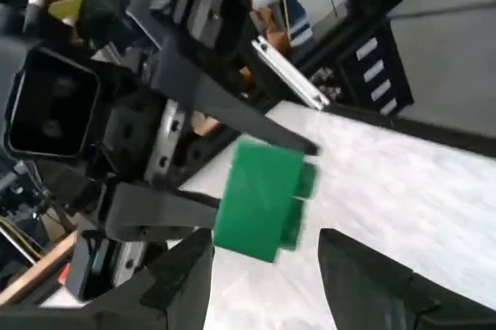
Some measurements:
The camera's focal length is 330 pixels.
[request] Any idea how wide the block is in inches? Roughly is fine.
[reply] 1 inch
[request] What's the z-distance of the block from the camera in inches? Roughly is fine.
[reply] 4 inches
